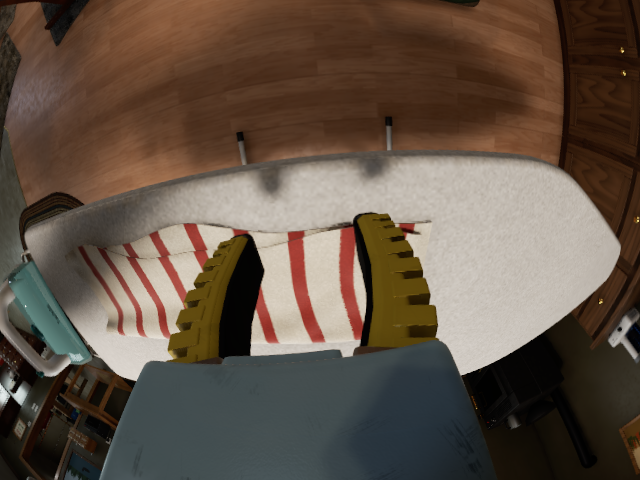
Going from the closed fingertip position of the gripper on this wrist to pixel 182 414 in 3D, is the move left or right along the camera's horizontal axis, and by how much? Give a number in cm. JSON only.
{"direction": "left", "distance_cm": 2.1}

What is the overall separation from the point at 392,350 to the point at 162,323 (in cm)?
29.6

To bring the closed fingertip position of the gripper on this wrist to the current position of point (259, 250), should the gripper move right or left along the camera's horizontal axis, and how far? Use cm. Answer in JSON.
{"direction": "left", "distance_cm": 4.4}

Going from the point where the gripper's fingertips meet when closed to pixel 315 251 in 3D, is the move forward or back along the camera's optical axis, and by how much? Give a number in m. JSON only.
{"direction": "forward", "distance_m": 0.071}

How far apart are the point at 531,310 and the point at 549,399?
2.344 meters

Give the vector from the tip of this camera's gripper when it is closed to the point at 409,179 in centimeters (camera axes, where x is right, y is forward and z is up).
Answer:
(7.8, 4.3, 5.3)

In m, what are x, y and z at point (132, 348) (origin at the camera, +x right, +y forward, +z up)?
(-0.312, 0.304, -0.181)

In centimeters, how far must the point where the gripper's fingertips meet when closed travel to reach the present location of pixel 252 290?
3.8

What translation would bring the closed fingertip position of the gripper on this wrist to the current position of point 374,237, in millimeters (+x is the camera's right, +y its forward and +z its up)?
(32, -31, 7)

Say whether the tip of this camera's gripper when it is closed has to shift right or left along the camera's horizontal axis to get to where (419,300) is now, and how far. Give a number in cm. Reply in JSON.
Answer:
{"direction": "right", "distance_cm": 4.0}

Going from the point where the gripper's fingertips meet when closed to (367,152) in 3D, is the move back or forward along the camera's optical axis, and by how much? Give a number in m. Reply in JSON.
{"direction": "forward", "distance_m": 0.047}

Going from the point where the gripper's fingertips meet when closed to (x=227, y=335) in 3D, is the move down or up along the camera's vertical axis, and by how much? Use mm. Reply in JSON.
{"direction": "down", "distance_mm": 27}

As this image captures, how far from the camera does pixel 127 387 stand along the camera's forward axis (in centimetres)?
190.7

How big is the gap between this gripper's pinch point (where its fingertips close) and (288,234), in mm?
67

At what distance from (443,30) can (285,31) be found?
68.0 centimetres

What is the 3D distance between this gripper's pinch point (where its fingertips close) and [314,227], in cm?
6.5

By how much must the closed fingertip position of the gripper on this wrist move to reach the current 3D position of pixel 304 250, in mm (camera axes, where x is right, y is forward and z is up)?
(-5, 71, -3)

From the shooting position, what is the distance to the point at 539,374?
1120mm

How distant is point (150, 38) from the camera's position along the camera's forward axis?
2.238 ft

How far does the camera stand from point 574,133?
73.4 cm
